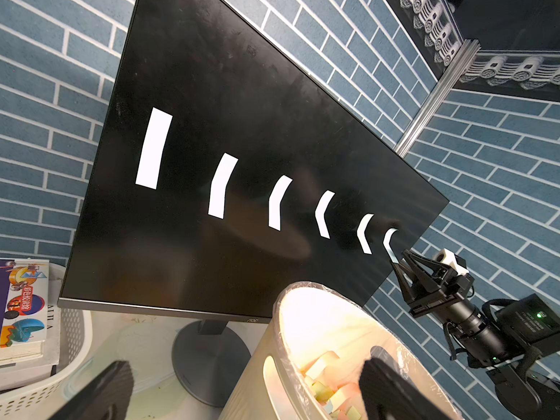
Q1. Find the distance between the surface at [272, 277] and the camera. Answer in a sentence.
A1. It's 42.7 cm away.

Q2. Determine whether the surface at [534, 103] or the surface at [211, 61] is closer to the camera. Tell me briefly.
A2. The surface at [211, 61], by the look of it.

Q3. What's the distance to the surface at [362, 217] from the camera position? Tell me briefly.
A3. About 45.8 cm from the camera.

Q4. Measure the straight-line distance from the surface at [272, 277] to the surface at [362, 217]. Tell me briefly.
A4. Approximately 18.7 cm.

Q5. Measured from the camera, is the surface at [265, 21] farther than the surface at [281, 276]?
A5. yes

